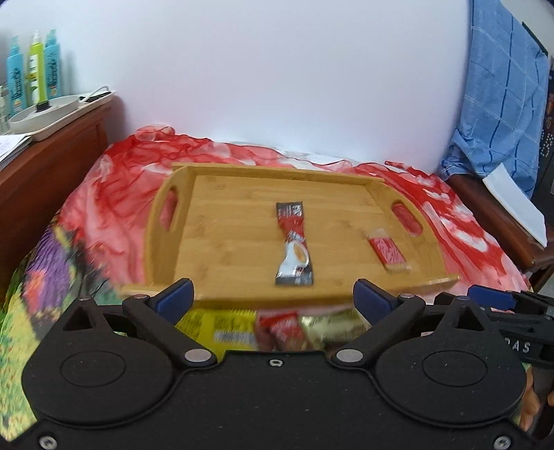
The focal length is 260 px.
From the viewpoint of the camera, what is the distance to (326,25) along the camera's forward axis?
47.8 centimetres

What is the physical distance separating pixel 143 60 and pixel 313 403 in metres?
0.696

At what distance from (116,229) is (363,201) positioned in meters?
0.374

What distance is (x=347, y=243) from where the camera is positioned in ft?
1.063

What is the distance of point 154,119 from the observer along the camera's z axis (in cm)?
58.3

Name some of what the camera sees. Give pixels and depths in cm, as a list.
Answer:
- long red-and-black coffee stick sachet (293,250): 26.8 cm
- bamboo handled tray (222,242): 29.2 cm

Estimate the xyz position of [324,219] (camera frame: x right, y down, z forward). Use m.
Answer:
(0.068, 0.001, 0.359)

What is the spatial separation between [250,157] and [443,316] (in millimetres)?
464

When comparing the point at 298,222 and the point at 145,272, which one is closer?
the point at 145,272

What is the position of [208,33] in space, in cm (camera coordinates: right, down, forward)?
(-15.5, -42.8, 47.1)

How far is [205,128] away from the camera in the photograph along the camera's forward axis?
0.618 metres

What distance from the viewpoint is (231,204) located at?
355 mm

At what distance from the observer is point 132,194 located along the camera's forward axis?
35.7 centimetres

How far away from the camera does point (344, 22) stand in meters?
0.472

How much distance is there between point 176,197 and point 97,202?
0.460 feet

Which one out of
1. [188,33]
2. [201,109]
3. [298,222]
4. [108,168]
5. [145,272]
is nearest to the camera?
[145,272]

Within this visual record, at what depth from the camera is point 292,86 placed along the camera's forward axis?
572mm

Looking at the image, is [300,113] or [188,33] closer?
[188,33]
